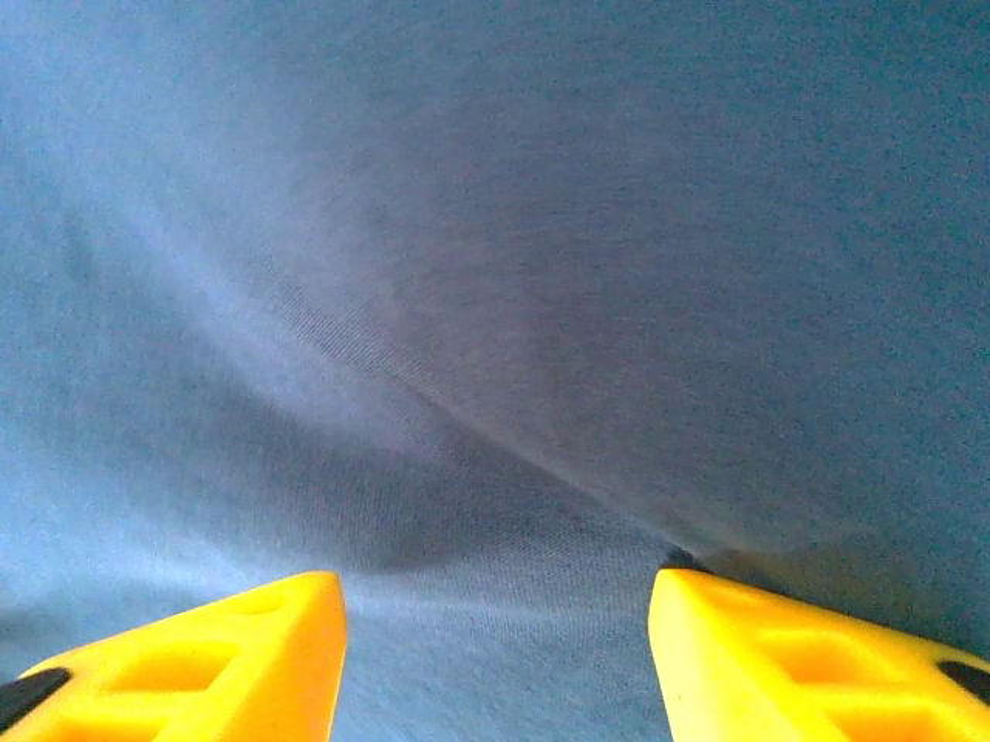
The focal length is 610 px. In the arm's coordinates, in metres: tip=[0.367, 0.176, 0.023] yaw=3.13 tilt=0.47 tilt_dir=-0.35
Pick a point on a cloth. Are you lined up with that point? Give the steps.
Cloth: pixel (469, 308)
Where the gripper would land: (525, 563)
Offset right in the picture ~ -0.009 m
Offset up in the picture ~ 0.044 m
Picture right, in the arm's axes = (cos(yaw), sin(yaw)) = (cos(3.13), sin(3.13)) = (-1.000, 0.012)
Picture up, in the arm's axes = (-sin(yaw), cos(yaw)) = (-0.012, -1.000)
Move = offset right * picture right + offset up * picture up = -0.009 * (-1.000, 0.012) + 0.044 * (-0.012, -1.000) = (0.008, -0.044) m
Goal = tip + move = (0.367, 0.176) + (0.008, -0.044) = (0.375, 0.132) m
Distance to move = sqrt(0.008**2 + (-0.044)**2) = 0.045 m
Lined up (within 0.02 m)? 0.045 >= 0.02, so no
